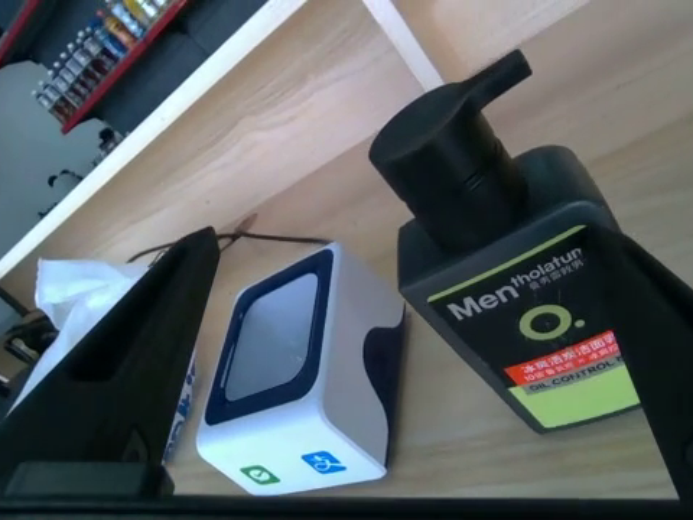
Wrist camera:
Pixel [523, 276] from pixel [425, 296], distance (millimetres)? 30
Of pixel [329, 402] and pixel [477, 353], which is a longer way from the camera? pixel [329, 402]
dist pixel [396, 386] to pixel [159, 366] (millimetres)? 177
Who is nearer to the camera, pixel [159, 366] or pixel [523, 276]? pixel [159, 366]
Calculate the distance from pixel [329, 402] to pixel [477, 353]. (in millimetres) 78
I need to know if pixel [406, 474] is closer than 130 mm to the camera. no
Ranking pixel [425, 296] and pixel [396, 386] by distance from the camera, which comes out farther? pixel [396, 386]
